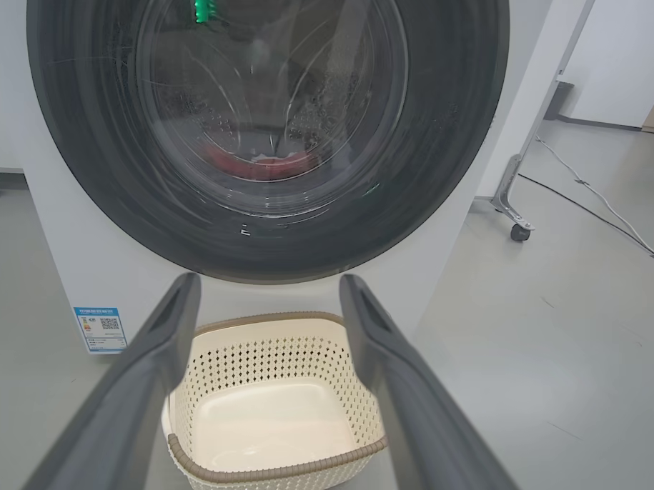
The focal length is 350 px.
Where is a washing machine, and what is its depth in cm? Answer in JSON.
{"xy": [249, 113], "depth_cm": 44.3}
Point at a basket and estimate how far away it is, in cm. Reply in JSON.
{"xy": [271, 417], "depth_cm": 55.4}
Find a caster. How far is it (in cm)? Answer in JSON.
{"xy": [519, 233], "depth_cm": 110.4}
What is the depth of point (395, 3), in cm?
34.1
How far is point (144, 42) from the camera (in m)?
0.356
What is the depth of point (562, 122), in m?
2.709
